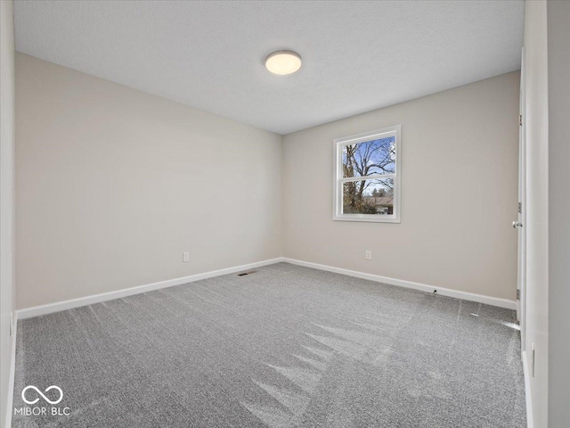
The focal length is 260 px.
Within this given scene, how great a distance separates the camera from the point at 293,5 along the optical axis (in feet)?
6.13

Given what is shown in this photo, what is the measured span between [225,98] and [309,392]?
3.29 metres

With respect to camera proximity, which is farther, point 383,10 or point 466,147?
point 466,147

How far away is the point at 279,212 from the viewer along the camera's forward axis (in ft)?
16.6

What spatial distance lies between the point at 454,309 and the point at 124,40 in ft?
13.2

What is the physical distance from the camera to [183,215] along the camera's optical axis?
3.64 metres

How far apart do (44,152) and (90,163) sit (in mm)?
374

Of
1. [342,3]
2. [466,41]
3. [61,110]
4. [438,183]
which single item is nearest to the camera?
[342,3]

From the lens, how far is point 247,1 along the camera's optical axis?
6.00 feet

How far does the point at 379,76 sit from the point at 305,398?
9.75 ft

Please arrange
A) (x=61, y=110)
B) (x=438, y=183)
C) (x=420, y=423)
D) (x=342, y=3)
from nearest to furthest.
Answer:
1. (x=420, y=423)
2. (x=342, y=3)
3. (x=61, y=110)
4. (x=438, y=183)

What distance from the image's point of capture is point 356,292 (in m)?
3.23

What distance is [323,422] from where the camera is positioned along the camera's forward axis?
1.29 m

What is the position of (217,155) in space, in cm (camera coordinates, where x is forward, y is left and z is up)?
(404, 104, 90)

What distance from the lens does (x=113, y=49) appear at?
7.79ft

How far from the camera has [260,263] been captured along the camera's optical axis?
15.2ft

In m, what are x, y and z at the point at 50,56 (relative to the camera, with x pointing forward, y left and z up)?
(2.48, 2.22, 1.49)

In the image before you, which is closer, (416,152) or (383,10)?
(383,10)

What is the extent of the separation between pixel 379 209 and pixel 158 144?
124 inches

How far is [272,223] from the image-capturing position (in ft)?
16.1

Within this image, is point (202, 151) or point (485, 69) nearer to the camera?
point (485, 69)

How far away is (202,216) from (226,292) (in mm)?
1238

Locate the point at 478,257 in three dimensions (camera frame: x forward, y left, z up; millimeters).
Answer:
(2910, -2153, -480)
